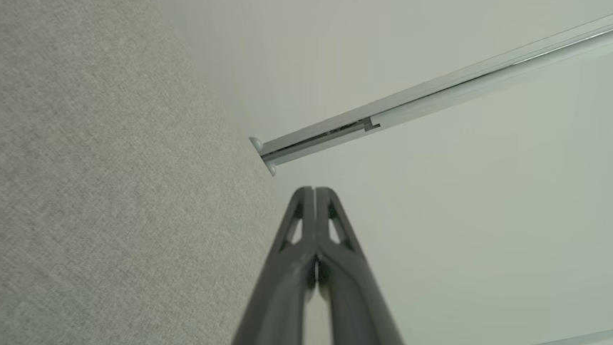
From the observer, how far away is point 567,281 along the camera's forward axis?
3.200 feet

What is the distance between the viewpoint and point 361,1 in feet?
2.068

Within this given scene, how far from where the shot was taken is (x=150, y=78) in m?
0.285

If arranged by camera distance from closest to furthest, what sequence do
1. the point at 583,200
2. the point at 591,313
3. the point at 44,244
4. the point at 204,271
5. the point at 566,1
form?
the point at 44,244 < the point at 204,271 < the point at 566,1 < the point at 583,200 < the point at 591,313

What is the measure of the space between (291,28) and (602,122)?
697mm

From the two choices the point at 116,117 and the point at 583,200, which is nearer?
the point at 116,117

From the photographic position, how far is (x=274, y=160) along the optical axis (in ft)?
2.747

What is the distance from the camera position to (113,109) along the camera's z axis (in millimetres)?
233

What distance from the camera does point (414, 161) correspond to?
808mm

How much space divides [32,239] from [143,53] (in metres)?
0.181

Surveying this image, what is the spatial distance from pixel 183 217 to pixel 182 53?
0.190m

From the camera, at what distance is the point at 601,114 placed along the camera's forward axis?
0.706 meters

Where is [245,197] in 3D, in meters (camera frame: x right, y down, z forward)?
(-0.063, 0.025, 0.365)

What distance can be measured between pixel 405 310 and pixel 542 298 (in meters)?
0.417

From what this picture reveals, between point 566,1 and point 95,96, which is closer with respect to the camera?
point 95,96

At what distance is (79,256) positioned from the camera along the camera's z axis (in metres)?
0.177

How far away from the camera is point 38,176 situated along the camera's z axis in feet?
0.563

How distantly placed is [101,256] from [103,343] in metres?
0.043

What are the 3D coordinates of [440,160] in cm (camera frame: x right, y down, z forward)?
(31.4, -2.8, 80.0)

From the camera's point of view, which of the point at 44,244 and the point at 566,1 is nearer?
the point at 44,244

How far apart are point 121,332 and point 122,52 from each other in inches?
7.63

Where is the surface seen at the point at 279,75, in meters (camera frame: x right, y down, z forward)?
(-0.054, -0.199, 0.718)

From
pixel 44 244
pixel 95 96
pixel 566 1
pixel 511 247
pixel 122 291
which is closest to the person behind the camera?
pixel 44 244
